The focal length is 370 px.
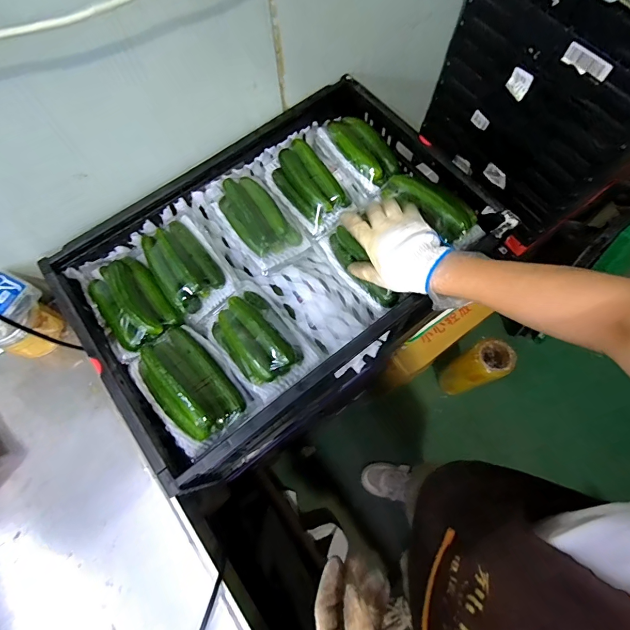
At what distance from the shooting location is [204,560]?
1.603ft

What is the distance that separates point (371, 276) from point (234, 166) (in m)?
0.308

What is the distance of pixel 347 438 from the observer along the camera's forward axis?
1280 millimetres

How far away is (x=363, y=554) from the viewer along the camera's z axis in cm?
116.5

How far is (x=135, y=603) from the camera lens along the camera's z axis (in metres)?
0.685

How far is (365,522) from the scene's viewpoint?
120.1 cm

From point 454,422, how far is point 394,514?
358 mm

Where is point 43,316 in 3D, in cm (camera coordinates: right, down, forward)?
(-43.4, 0.3, 59.1)

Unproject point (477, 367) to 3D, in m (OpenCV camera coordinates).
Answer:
(0.452, 0.147, 1.025)

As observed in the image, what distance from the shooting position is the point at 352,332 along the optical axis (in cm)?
54.6

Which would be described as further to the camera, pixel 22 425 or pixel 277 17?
pixel 22 425

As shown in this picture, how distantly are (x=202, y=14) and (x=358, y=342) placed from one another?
1.457ft

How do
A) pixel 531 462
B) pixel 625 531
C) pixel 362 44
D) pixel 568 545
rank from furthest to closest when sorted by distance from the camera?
pixel 531 462 > pixel 362 44 > pixel 568 545 > pixel 625 531

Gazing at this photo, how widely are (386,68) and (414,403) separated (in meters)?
1.011

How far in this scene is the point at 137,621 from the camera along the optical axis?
0.672 metres

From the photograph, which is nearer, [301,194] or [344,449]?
[301,194]

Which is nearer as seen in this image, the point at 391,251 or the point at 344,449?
the point at 391,251

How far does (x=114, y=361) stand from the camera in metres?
0.527

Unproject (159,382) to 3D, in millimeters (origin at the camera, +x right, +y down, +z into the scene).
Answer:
(-203, 88, 483)

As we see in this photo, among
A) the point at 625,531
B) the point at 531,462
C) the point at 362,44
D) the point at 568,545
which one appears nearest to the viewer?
the point at 625,531

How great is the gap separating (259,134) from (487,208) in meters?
0.384

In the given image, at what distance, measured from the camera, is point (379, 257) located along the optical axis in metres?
0.482

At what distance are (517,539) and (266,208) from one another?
0.510 meters
